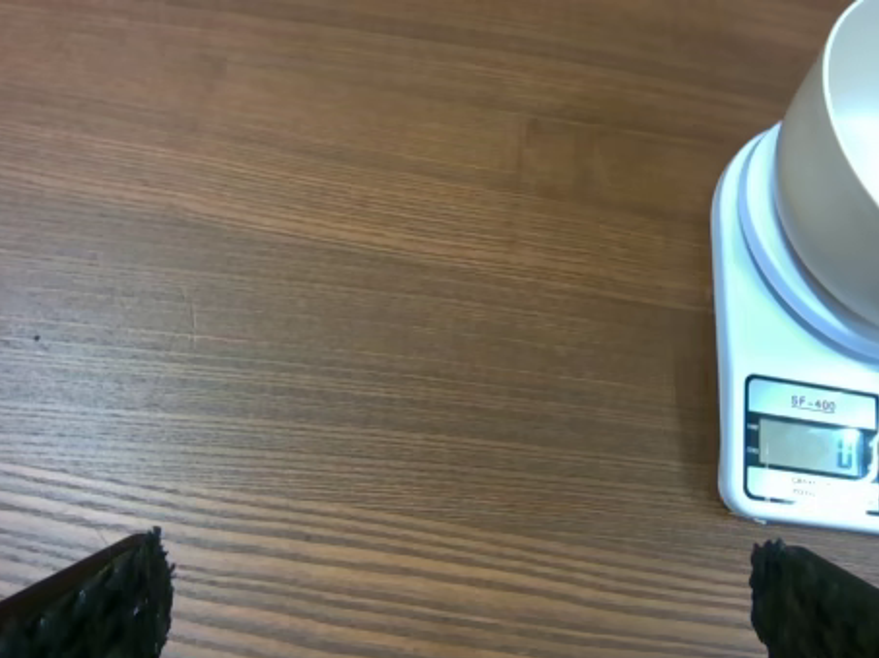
How far left or right should I steer the arm to line up with the scale @ (874, 437)?
(a) left by 18.1 centimeters (b) right by 18.1 centimeters
b
For this image, determine the depth of the scale @ (874, 437).
(a) 28.5 centimeters (b) 46.2 centimeters
a
